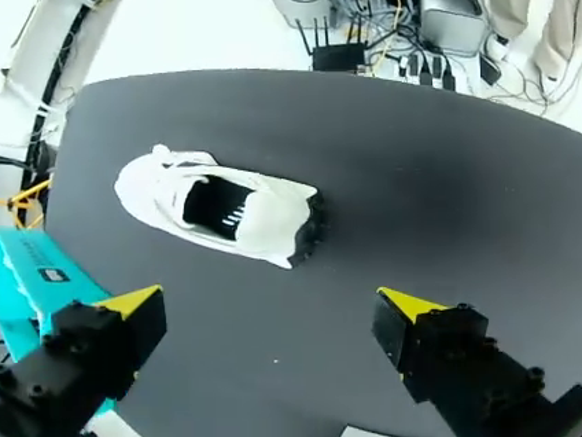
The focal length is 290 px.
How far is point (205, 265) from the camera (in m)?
0.36
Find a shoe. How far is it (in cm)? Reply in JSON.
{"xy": [229, 210], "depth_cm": 31.4}
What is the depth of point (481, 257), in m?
0.23
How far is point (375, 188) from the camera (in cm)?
28.6
